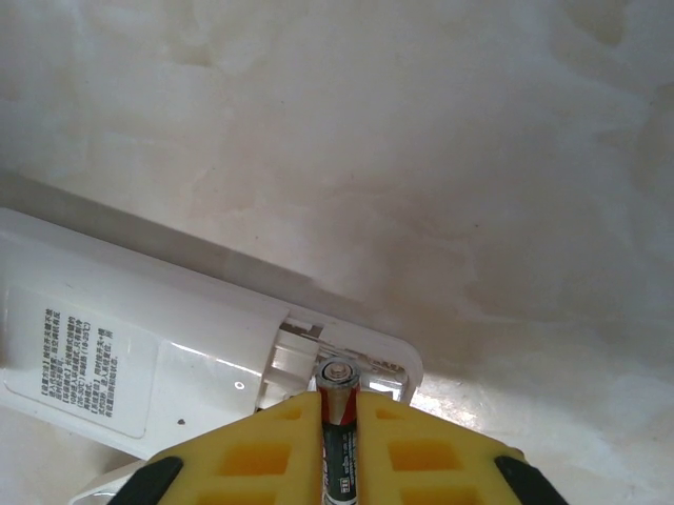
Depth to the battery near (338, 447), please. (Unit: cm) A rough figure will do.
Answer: 9 cm
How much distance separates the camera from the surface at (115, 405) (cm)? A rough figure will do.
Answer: 10 cm
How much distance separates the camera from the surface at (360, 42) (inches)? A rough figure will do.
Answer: 4 in
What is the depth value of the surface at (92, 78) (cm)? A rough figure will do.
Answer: 10 cm
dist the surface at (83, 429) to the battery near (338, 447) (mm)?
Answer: 71 mm
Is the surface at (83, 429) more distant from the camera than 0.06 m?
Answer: yes
